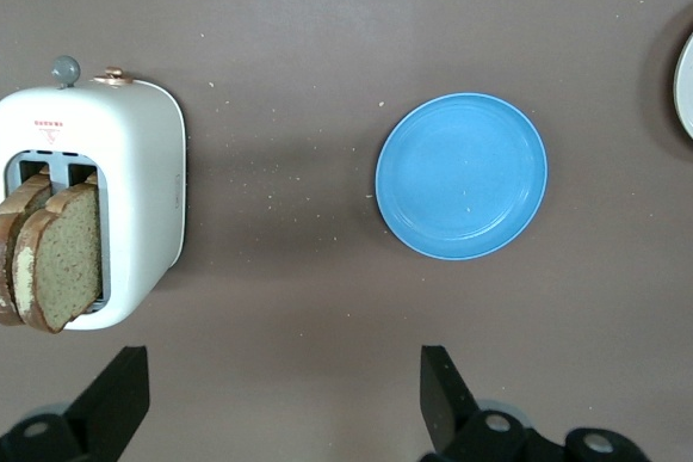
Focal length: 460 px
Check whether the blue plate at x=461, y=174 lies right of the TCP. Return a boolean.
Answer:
true
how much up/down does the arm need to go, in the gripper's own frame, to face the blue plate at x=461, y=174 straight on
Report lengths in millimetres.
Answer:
35 mm up
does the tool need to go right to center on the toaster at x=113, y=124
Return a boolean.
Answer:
false
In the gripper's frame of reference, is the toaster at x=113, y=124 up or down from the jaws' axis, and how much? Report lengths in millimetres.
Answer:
89 mm up
